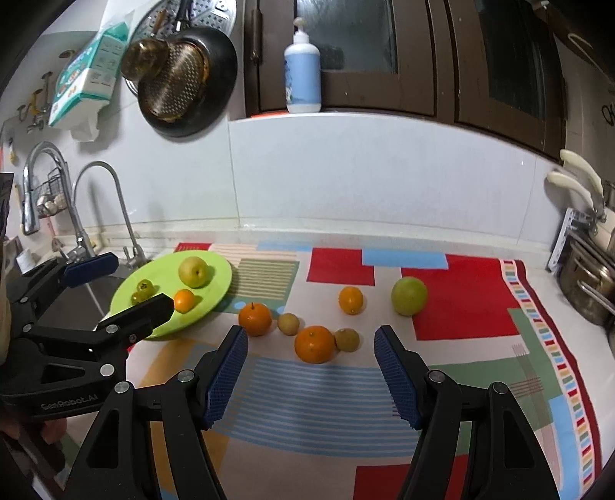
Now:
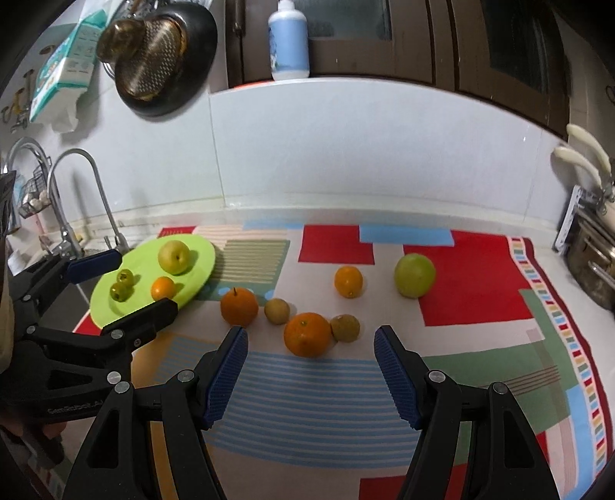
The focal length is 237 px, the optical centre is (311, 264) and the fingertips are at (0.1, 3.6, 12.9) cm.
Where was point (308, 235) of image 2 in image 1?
[315, 257]
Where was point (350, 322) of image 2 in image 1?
[351, 335]
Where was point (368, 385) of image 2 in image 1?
[368, 388]
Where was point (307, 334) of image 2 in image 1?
[315, 343]
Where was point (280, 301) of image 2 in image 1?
[291, 316]
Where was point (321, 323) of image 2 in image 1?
[326, 334]
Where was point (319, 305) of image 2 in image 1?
[325, 320]
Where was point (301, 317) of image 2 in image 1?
[309, 329]
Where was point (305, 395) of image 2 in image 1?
[310, 395]
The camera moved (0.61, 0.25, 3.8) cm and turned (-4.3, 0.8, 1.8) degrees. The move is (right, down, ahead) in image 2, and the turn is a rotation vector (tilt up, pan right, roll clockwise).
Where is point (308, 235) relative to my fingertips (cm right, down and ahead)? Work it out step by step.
Match in image 1: (315, 257)
Lens distortion: small
With the camera's turn undone = (315, 257) rotated by (4.3, -0.8, -1.8) degrees = (311, 239)
Shift in y = 239 - 235 = 4 px, too small to triangulate
Depth: about 36.0 cm
Right of the camera = (x - centre x) * depth / focal length = (308 - 311) * 36.0 / 237 = -0.5 cm
Down from the camera = (y - centre y) * depth / focal length = (235 - 264) * 36.0 / 237 = -4.4 cm
From the fingertips = (right, down, depth) - fingertips = (-0.5, -4.4, 36.0) - (0.1, 3.6, 12.9) = (-0.6, -8.0, 23.1) cm
Would closing now pinch that exact spot? no
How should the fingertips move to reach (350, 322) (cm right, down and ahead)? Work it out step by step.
Match in image 1: (351, 335)
Lens distortion: small
With the camera's turn undone = (351, 335) rotated by (4.3, -0.8, -1.8) degrees = (349, 315)
Shift in y = 315 - 322 = -7 px, too small to triangulate
Depth: about 20.8 cm
Right of the camera: about 3.6 cm
Down from the camera: about 5.2 cm
From the fingertips = (right, down, depth) - fingertips = (3.6, 5.2, 20.8) - (0.1, 3.6, 12.9) = (3.5, 1.6, 7.9) cm
Would closing now pinch that exact spot? no
